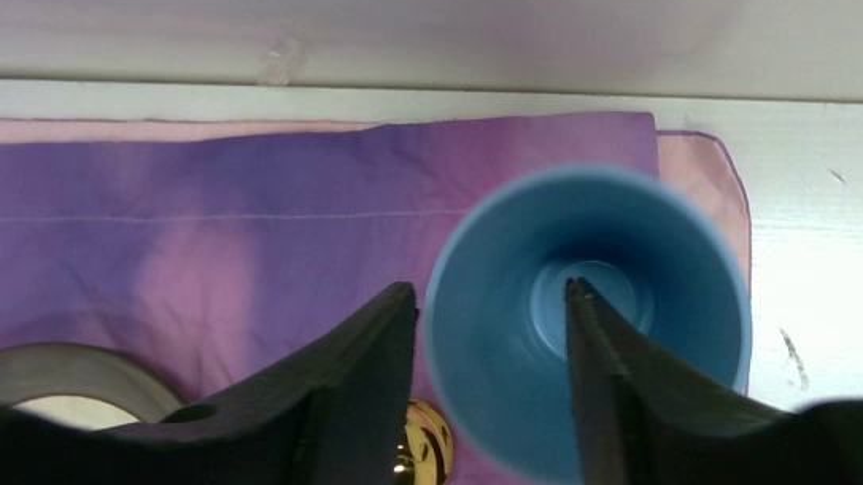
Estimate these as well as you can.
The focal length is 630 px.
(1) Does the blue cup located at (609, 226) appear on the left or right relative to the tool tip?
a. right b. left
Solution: a
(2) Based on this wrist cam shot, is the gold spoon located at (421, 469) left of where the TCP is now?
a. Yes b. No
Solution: a
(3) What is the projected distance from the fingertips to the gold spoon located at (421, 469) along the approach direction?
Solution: 8 millimetres
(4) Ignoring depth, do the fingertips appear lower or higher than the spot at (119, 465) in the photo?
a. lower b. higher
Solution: b
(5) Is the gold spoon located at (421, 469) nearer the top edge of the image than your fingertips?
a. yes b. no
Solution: b
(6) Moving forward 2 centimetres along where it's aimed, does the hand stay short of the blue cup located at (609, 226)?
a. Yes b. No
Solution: a
